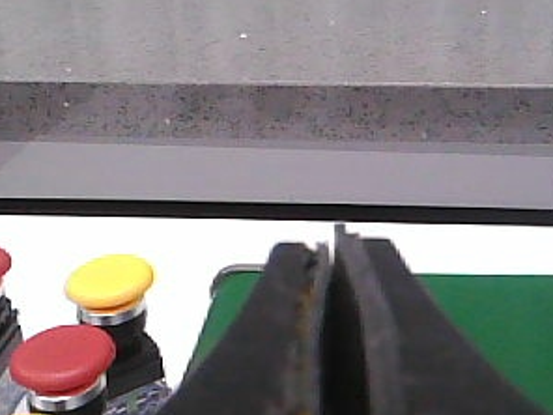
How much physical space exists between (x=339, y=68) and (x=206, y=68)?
0.292 feet

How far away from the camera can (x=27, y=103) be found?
0.611m

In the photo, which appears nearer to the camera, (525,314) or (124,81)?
(525,314)

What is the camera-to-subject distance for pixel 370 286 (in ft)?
0.351

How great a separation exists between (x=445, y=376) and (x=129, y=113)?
53.6 cm

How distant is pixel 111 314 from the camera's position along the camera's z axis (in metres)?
0.403

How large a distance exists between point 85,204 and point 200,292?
0.149 metres

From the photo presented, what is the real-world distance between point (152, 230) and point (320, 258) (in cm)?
50.0

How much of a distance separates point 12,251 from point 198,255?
0.120 m

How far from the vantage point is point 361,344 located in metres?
0.098

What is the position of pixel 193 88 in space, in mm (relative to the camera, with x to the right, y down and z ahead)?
(-53, -76, 586)

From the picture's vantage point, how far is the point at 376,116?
575mm

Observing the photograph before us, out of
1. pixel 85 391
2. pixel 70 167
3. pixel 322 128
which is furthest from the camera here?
pixel 70 167

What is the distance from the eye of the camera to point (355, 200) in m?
0.611

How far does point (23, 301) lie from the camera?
543mm

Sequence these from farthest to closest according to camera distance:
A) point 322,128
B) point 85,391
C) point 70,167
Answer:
point 70,167, point 322,128, point 85,391

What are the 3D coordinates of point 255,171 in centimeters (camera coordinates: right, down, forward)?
(-1.4, -2.4, 61.1)

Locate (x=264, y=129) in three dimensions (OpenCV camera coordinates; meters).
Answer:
(-0.008, -0.050, 0.594)

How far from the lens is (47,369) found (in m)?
0.352

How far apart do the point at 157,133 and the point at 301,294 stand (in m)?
0.511

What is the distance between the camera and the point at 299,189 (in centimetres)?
61.3

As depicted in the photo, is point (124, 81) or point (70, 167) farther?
point (70, 167)
